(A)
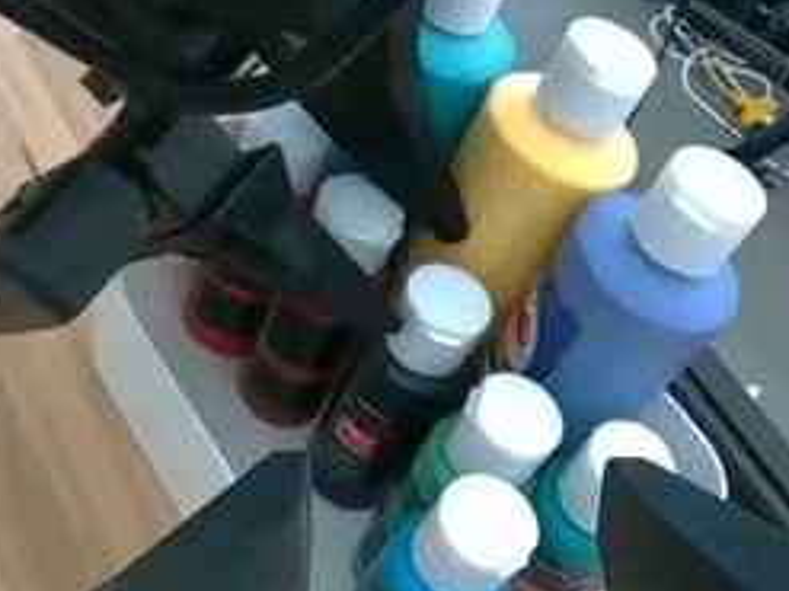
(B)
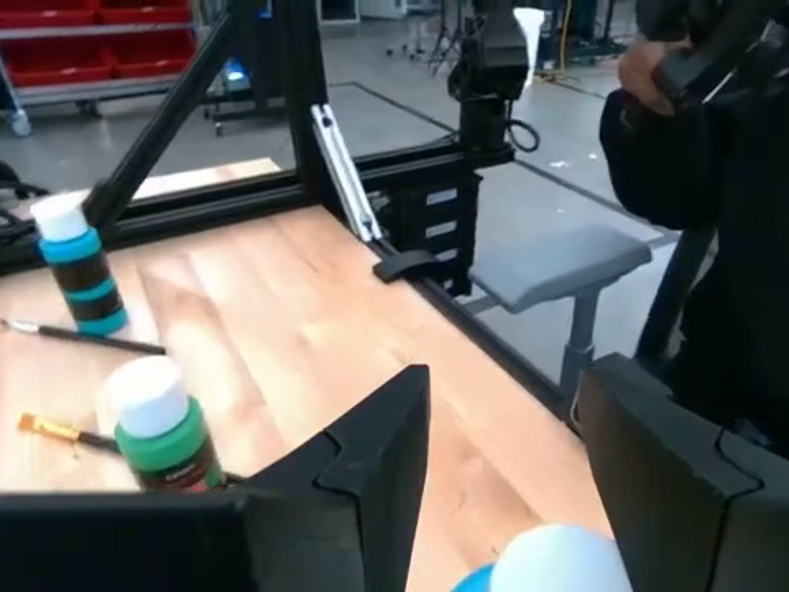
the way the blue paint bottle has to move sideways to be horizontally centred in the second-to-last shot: left.
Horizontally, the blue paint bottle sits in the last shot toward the left.
